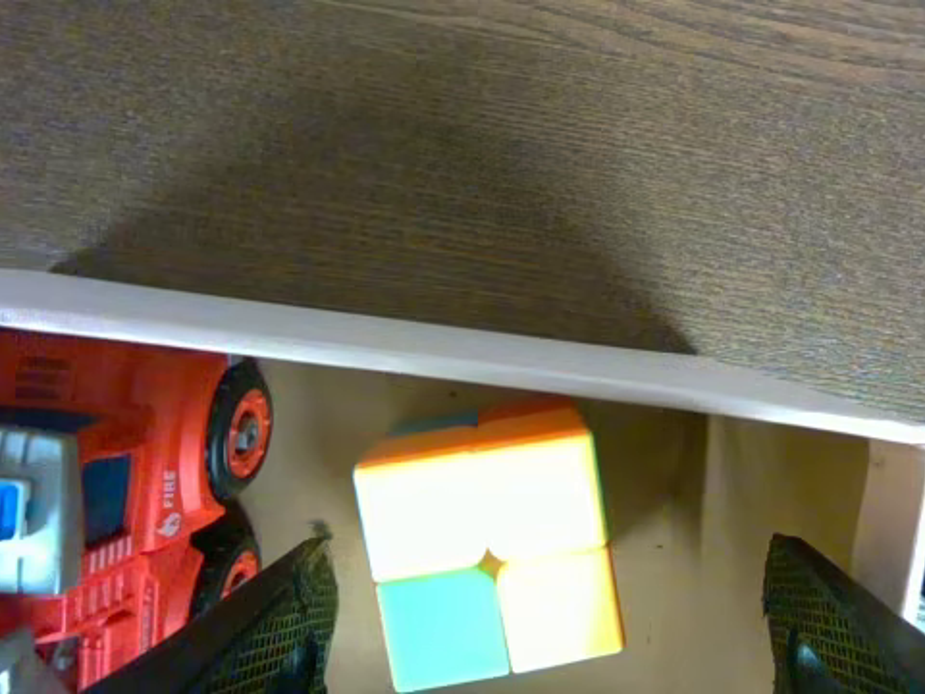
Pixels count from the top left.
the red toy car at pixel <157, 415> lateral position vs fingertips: left 75 mm
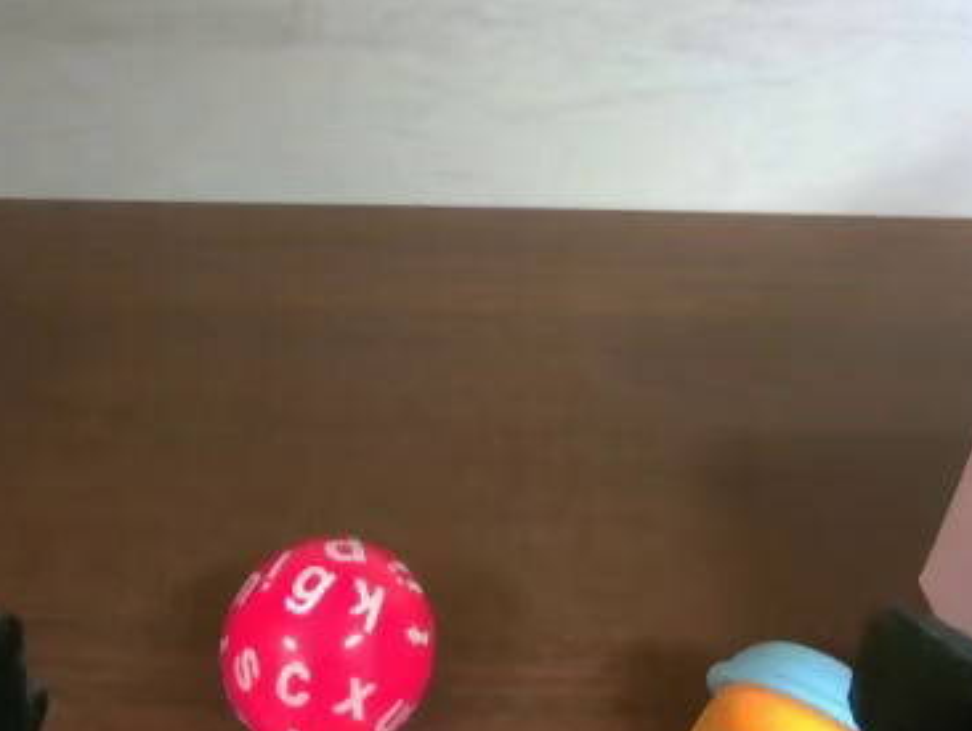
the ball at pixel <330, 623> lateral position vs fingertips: left 34 mm
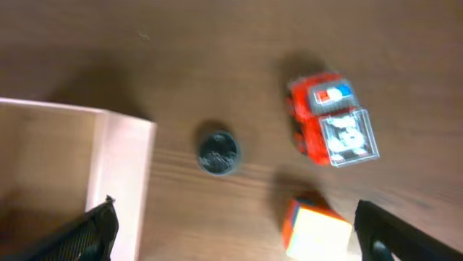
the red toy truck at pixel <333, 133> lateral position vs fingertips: right 93 mm
